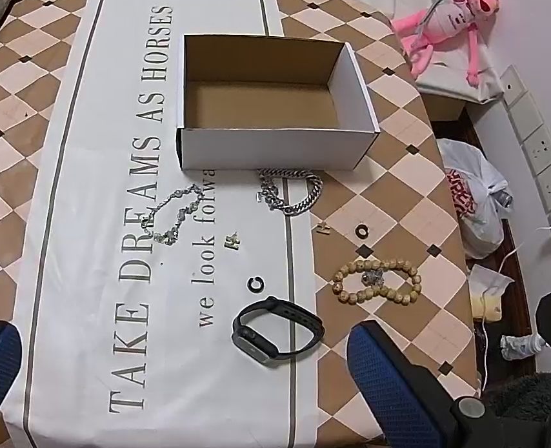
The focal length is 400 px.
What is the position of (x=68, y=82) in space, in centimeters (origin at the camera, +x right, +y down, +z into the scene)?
(-23.2, -16.4, 39.0)

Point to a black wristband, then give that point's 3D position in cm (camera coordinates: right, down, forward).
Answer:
(277,328), at (0.4, 9.0, 33.8)

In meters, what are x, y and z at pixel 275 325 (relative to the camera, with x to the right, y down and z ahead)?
(0.002, 0.088, 0.339)

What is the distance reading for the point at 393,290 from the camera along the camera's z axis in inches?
14.42

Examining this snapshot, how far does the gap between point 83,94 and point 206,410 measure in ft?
1.155

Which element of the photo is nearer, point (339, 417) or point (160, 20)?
point (339, 417)

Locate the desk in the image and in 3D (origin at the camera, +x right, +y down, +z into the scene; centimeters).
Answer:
[77, 170], at (-19.4, -5.3, 35.3)

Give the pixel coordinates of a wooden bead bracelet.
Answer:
(377, 281)

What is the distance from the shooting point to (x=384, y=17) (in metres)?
0.542

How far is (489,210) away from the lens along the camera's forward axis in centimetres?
80.4

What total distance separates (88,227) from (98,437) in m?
0.191

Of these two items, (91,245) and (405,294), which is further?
(405,294)

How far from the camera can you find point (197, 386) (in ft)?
1.001

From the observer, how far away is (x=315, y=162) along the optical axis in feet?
1.275

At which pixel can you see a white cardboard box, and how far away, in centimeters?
(277, 102), 42.9 centimeters

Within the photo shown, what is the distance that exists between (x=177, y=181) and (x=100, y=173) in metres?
0.078

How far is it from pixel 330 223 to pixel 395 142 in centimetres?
13.9

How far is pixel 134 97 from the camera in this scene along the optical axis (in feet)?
1.308

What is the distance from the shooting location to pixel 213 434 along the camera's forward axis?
0.962 ft

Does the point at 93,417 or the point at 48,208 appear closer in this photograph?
the point at 93,417

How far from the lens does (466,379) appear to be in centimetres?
35.4
